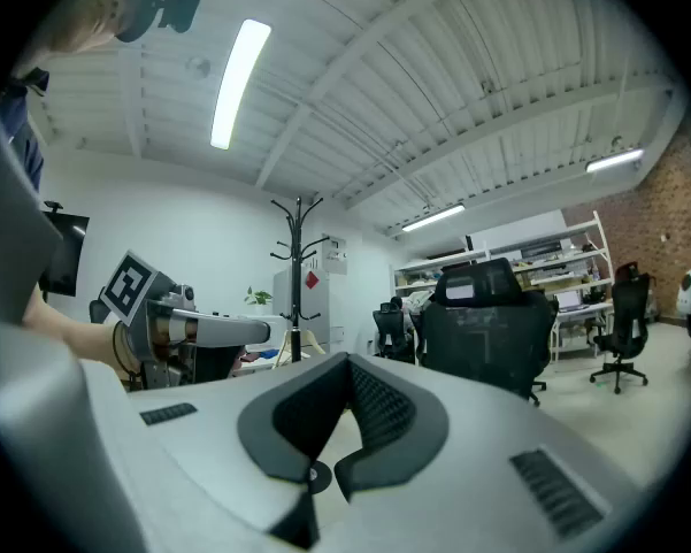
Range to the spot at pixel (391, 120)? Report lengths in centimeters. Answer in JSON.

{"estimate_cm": 136.6}

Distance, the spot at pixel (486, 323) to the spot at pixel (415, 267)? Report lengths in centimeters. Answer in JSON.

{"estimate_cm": 311.6}

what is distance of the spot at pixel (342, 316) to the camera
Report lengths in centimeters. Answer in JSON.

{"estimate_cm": 249.5}

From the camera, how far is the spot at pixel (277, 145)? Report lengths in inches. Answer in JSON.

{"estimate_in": 58.4}

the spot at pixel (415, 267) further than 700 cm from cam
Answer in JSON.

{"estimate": false}

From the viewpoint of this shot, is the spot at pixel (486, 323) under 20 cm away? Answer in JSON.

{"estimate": false}

